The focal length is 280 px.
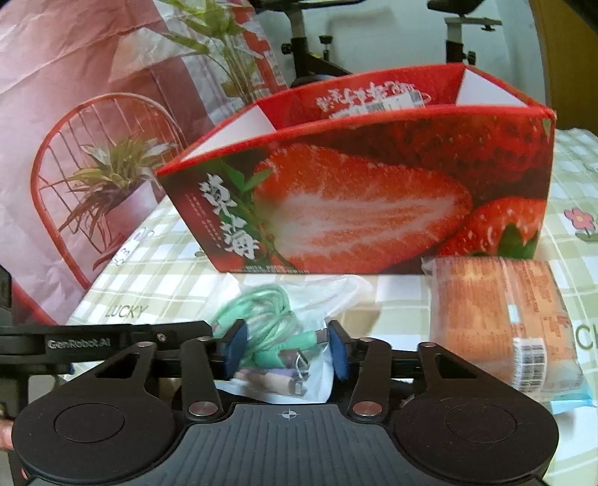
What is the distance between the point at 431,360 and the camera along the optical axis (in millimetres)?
74

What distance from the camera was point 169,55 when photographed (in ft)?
1.782

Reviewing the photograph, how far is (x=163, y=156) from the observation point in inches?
24.28

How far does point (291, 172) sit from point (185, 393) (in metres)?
0.153

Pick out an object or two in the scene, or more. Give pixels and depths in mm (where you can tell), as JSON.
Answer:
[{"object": "wrapped orange cake packet", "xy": [501, 322], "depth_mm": 111}, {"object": "red strawberry box", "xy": [374, 194], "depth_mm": 170}, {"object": "coiled green cable", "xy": [269, 318]}]

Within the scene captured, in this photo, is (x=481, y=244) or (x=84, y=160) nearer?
(x=481, y=244)

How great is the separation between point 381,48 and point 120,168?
1141 millimetres

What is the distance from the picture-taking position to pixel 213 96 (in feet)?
2.272

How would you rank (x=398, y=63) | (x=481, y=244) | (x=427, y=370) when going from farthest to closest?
1. (x=398, y=63)
2. (x=481, y=244)
3. (x=427, y=370)

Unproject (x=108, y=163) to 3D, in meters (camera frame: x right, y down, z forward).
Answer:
(-0.398, -0.218, 0.504)

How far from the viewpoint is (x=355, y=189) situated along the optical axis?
0.172 m

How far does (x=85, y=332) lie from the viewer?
0.109 meters

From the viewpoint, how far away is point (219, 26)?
0.629 metres

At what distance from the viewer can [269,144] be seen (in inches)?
6.67

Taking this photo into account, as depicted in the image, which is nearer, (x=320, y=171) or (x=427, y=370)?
(x=427, y=370)

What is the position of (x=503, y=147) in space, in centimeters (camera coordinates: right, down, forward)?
(12.1, -6.4, 11.1)

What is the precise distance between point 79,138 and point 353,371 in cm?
65.1

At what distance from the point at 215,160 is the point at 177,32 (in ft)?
2.313
